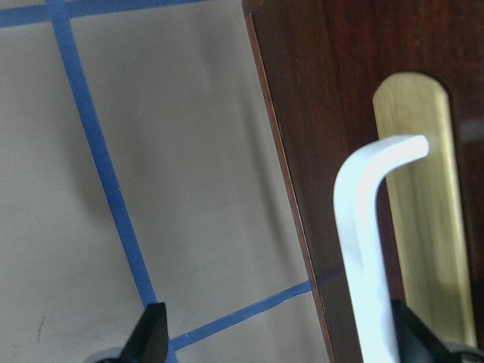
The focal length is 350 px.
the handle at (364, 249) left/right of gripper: right
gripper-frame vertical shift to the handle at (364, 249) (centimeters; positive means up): 3.7
